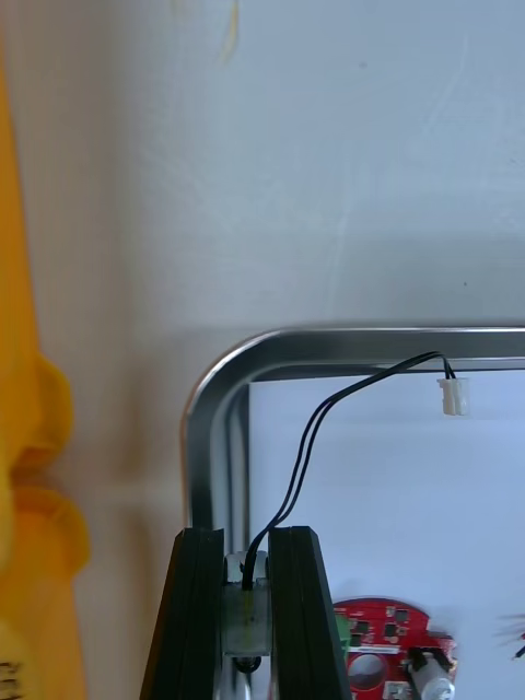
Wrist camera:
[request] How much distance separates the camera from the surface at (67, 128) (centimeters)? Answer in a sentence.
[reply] The distance between the lens and the surface at (67, 128) is 14.7 cm.
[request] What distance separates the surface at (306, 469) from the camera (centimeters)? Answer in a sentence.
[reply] Relative to the camera, the surface at (306, 469) sits at a depth of 18.1 cm.
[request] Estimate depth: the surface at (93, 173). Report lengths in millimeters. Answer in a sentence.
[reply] The z-distance from the camera to the surface at (93, 173) is 151 mm.
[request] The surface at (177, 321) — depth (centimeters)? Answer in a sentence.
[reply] From the lens, the surface at (177, 321) is about 16.6 cm away.
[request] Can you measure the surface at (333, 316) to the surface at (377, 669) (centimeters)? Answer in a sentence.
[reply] From the surface at (333, 316) to the surface at (377, 669) it is 17.6 cm.
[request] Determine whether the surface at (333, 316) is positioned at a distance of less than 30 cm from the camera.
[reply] yes
